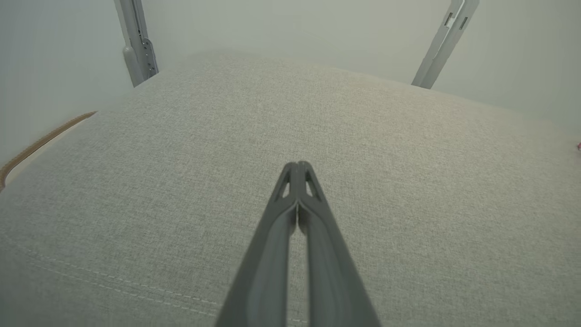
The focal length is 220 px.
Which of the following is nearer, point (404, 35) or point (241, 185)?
point (241, 185)

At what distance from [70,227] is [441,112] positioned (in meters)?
0.488

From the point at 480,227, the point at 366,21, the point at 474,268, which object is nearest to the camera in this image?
the point at 474,268

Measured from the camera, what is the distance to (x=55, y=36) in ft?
1.470

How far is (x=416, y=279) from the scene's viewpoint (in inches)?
6.83

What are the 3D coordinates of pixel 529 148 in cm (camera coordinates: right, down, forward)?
(37.0, -1.4, 32.2)

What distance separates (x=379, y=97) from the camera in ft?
1.208

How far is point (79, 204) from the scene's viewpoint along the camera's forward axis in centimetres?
17.5

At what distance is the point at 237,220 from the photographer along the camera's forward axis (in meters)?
0.184

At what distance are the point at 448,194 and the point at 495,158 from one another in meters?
0.127

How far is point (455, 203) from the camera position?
0.221 metres

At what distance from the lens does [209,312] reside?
6.04 inches

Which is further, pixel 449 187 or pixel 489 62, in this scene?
pixel 489 62

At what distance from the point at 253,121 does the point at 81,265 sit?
0.202 metres

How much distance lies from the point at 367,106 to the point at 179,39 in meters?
0.765

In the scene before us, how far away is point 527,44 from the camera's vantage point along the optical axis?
2.039 feet

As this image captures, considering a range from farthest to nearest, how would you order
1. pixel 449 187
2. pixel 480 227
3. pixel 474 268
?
pixel 449 187 → pixel 480 227 → pixel 474 268

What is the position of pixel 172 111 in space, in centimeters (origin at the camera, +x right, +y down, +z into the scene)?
(-14.5, -5.6, 26.9)

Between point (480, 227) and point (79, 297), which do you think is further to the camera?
point (480, 227)

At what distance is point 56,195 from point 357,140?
301 millimetres

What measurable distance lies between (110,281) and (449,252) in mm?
272

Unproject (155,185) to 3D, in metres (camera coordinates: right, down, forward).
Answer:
(-0.119, 0.026, 0.193)

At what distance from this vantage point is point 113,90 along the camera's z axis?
0.653 metres
